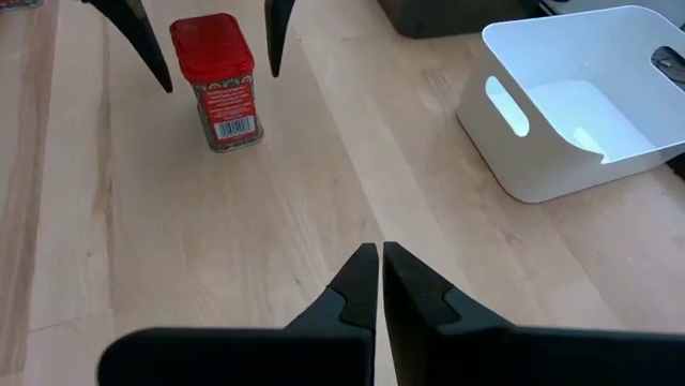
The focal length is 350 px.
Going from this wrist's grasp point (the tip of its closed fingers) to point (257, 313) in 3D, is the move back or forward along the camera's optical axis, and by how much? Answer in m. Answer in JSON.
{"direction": "forward", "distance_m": 0.119}

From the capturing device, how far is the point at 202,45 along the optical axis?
23.6cm

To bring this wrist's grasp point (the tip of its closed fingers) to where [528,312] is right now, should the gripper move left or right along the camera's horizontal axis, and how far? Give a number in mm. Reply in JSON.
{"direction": "right", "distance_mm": 121}

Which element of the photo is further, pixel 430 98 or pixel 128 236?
pixel 430 98

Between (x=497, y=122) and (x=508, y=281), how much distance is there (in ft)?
0.41

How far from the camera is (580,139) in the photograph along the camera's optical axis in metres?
0.34

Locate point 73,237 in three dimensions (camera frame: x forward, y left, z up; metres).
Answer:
(0.241, 0.190, -0.030)

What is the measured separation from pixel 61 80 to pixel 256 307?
0.920 feet

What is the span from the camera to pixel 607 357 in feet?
0.12

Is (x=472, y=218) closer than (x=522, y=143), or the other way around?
(x=522, y=143)

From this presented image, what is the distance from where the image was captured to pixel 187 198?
266 millimetres

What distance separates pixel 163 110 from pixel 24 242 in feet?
0.47

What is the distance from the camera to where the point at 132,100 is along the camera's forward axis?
31.0 cm

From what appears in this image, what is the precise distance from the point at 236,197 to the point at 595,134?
35.1cm

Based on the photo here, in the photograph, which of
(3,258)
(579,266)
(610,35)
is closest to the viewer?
(3,258)

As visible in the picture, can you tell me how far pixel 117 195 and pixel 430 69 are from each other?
12.63 inches

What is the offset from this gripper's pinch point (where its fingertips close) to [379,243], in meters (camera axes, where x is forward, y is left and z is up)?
(0.154, -0.016, -0.019)

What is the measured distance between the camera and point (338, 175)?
11.47 inches

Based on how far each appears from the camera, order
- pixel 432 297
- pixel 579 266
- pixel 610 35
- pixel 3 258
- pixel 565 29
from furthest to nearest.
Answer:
pixel 610 35 > pixel 565 29 > pixel 579 266 > pixel 3 258 > pixel 432 297

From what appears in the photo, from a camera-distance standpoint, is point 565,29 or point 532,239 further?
point 565,29

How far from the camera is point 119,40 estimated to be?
349 mm

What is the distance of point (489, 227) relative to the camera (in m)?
0.28

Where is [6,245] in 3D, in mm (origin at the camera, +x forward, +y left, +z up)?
(233, 229, -34)

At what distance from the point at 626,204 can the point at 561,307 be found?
13.2 centimetres

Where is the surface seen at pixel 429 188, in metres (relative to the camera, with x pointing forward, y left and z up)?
(0.295, -0.073, 0.005)

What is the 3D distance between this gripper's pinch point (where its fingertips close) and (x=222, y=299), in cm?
16.0

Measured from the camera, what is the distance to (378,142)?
12.39 inches
